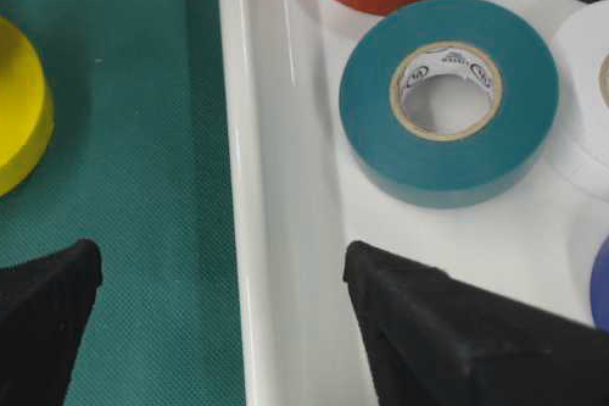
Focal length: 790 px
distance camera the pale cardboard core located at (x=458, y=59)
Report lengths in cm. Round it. 28 cm
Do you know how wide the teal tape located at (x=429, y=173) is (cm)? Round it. 8 cm
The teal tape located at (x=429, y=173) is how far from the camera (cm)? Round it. 27 cm
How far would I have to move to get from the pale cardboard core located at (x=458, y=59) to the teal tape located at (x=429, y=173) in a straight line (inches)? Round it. 2 in
